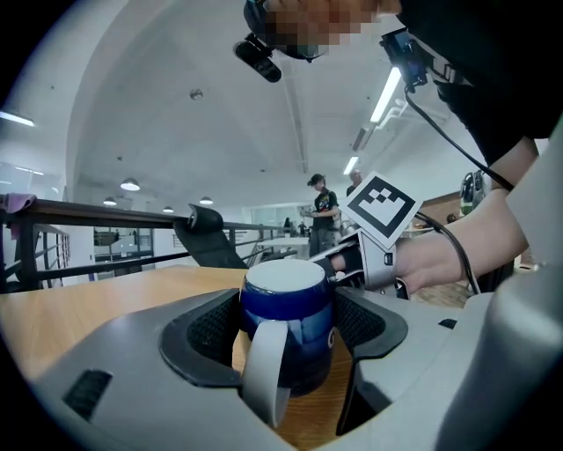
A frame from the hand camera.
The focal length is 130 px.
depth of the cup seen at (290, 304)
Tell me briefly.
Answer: Estimated at 0.08 m.
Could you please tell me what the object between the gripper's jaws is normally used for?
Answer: Holding drinks
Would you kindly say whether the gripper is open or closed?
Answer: The gripper is partly open, with its jaws on either side of an object.
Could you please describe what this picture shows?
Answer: A wide-angle view shows a blue and white mug between the dark-padded jaws of a grey gripper over a wooden table, with a person leaning in from the right and other people in the background of a large white room.
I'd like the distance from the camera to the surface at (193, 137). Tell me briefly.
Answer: Estimated at 2.60 m.
